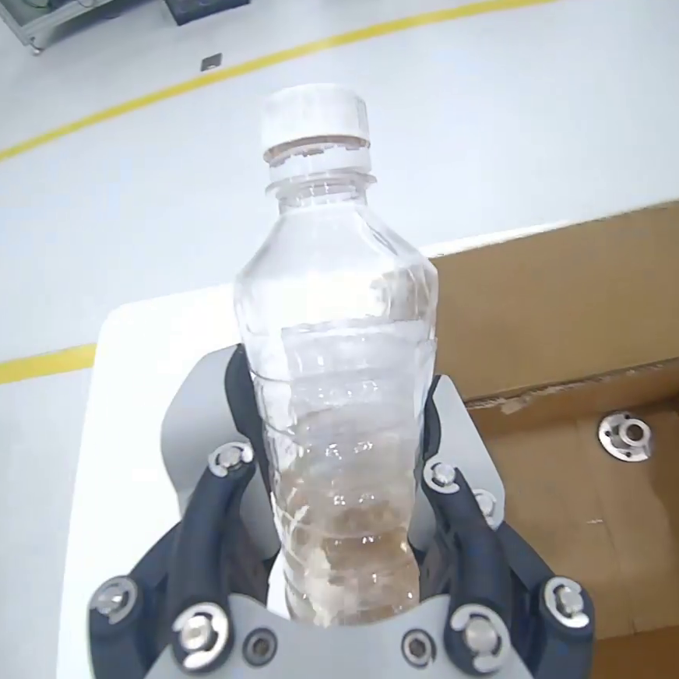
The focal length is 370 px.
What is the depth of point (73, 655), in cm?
45.3
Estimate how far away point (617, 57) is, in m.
1.389
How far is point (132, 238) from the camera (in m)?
1.561
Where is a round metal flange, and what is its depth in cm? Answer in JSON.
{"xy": [625, 436], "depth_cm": 40.2}
